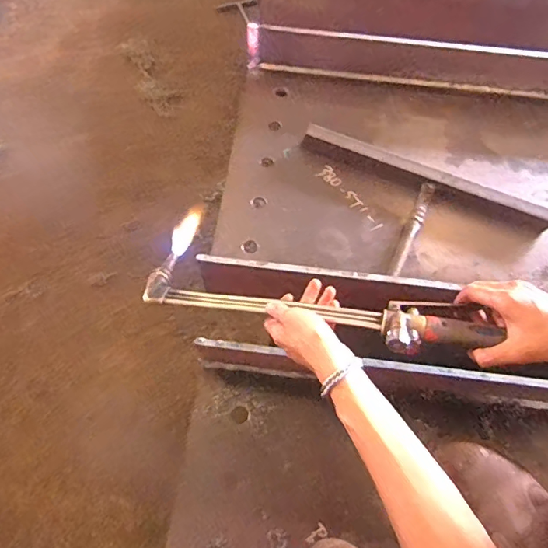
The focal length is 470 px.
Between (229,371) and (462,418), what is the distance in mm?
346

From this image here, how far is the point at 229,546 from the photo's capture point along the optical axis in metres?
0.607

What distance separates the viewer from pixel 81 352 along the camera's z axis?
1236 millimetres

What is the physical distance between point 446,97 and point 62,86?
130.8 centimetres

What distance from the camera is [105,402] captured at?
3.868 feet

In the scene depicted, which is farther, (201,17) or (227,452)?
(201,17)

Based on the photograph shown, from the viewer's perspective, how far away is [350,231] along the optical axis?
81.4cm

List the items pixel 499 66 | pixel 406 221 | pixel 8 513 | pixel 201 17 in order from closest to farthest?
pixel 406 221, pixel 499 66, pixel 8 513, pixel 201 17

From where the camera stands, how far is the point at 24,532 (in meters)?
1.055

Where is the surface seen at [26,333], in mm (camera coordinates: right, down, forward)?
(-660, 158, 1262)

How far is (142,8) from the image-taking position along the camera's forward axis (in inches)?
68.87

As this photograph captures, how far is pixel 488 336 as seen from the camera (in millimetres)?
523

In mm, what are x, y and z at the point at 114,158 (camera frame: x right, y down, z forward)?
(-515, -372, 1526)

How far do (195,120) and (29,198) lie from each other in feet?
1.903

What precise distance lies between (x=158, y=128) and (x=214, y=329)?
739 millimetres

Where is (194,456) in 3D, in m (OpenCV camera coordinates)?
(-0.110, 0.254, 0.657)

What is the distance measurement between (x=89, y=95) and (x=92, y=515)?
1.298 m

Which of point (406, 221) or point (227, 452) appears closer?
point (227, 452)

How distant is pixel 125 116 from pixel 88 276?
1.951 ft

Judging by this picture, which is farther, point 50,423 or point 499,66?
point 50,423

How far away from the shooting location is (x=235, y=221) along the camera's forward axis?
81.5 centimetres

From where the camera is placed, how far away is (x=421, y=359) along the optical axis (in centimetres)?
61.7

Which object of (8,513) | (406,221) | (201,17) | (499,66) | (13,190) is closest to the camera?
(406,221)
